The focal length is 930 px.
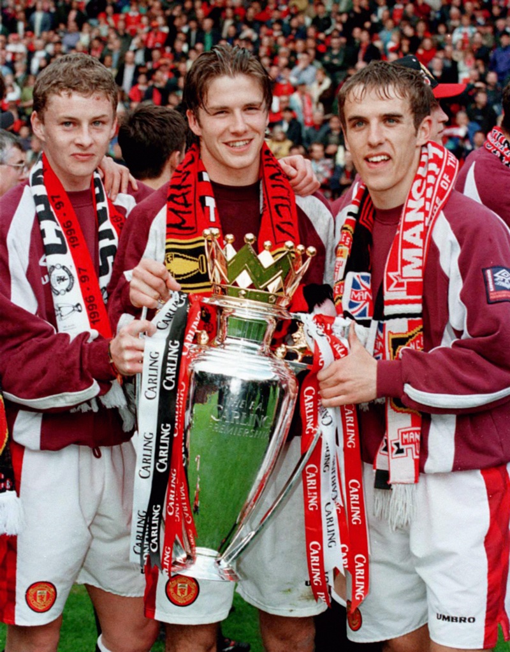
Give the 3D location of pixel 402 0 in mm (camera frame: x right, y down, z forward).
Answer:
(2693, -5933, 16906)

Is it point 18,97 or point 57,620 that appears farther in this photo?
point 18,97

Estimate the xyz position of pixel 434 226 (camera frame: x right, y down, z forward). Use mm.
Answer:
(480, -266, 2479)

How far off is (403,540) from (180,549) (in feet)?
2.15

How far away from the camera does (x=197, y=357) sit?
2.26m

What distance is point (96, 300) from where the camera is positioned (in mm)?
2801

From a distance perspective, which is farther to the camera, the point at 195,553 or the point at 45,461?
the point at 45,461

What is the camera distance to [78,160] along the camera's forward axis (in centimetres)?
286

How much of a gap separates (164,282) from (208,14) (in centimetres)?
1718

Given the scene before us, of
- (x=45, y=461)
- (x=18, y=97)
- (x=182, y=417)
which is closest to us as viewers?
(x=182, y=417)

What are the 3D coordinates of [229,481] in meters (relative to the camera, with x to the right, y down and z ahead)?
(-0.06, 0.39, 2.30)

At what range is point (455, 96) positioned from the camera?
138 inches

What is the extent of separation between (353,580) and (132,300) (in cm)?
100

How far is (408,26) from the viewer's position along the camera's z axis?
50.6ft

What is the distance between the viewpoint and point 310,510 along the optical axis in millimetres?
2520

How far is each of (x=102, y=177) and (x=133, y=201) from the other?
0.51 feet

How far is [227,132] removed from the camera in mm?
2666

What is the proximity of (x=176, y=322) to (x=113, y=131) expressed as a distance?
3.15ft

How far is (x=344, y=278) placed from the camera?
2.64m

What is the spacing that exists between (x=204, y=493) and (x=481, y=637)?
85 cm

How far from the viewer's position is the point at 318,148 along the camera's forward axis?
44.5 feet

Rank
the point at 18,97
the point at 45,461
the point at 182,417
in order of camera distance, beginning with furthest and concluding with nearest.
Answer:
1. the point at 18,97
2. the point at 45,461
3. the point at 182,417

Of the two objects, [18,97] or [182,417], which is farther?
[18,97]
